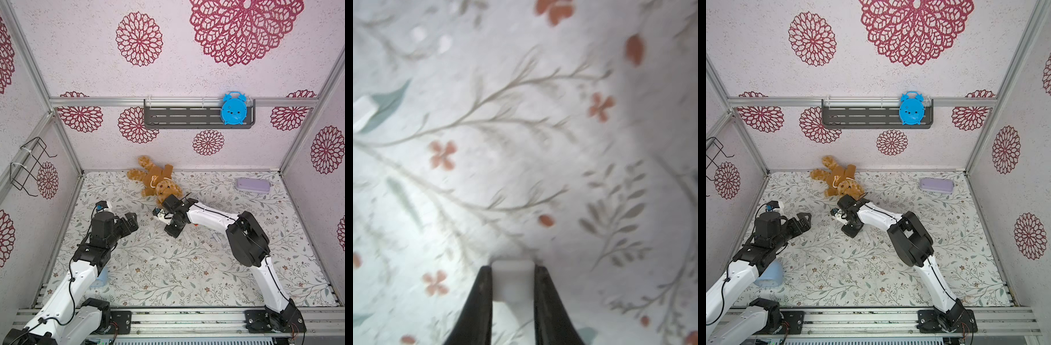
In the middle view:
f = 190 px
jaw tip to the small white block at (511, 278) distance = 2 millimeters.
